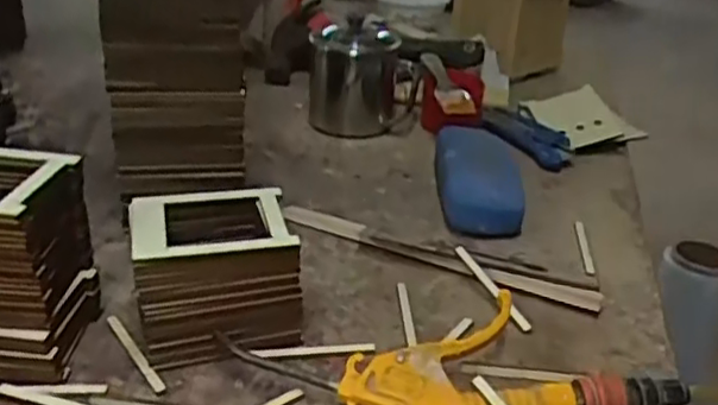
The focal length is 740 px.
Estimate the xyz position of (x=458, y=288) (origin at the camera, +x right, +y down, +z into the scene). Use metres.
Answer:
(0.070, 0.061, 0.528)

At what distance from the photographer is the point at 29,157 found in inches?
16.62

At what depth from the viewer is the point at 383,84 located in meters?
0.792

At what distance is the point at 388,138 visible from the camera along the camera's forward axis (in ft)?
2.547

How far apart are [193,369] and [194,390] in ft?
0.054

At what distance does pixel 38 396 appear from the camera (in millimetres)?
407

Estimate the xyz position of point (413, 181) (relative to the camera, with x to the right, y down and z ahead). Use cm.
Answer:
(5.0, -2.0, 68.9)

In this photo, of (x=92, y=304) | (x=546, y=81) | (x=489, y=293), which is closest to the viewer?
(x=92, y=304)

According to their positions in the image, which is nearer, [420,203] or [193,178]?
[193,178]

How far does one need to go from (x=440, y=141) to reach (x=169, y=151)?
0.278 metres

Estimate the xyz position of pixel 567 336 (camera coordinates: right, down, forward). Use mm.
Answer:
(138, 89, 491)

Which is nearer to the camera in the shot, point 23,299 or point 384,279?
point 23,299

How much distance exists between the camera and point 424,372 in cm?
41.6

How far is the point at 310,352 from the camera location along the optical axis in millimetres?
457

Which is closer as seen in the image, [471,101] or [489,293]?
[489,293]

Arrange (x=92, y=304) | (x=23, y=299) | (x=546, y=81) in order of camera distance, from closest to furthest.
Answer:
(x=23, y=299) → (x=92, y=304) → (x=546, y=81)

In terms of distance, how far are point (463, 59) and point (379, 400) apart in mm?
615

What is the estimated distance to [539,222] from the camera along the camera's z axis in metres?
0.621

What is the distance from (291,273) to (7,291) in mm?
152

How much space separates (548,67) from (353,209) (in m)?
0.469

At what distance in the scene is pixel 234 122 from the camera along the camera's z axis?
0.538 metres

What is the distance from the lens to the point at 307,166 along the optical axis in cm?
70.2

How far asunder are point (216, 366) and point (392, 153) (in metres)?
0.351
